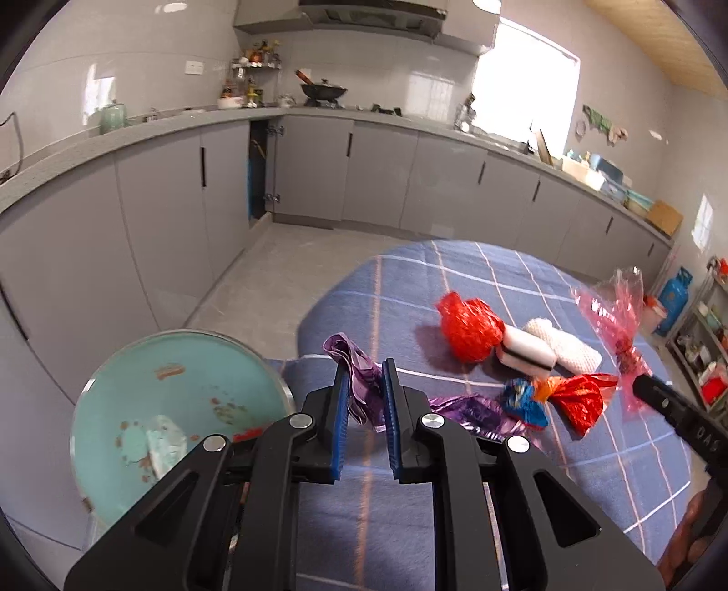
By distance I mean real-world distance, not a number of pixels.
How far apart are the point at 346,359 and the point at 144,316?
32.93 inches

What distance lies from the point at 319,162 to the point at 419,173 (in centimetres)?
60.4

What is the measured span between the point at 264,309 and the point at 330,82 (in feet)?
5.66

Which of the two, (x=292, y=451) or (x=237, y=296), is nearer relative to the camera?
(x=292, y=451)

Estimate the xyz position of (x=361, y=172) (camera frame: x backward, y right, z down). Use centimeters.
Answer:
(-157.4, -1.4, -76.7)

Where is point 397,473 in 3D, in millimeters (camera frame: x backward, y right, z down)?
(-63, 9, 46)

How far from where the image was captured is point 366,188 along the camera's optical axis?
164.2cm

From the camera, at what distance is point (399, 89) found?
5.396 feet

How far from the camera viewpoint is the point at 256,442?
68mm

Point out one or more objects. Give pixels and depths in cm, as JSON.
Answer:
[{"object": "purple wrapper", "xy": [360, 387], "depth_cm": 11.8}, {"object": "light green bin", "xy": [178, 418], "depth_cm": 28.3}]

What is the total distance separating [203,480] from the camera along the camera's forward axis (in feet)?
0.16

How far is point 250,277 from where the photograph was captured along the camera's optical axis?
1.31 m

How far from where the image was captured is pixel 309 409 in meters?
0.08

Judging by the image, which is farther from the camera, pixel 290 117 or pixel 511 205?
pixel 511 205

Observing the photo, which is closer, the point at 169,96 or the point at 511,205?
the point at 169,96

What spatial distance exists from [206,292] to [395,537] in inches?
45.81

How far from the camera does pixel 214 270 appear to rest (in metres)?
1.09

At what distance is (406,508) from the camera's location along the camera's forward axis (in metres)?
0.14
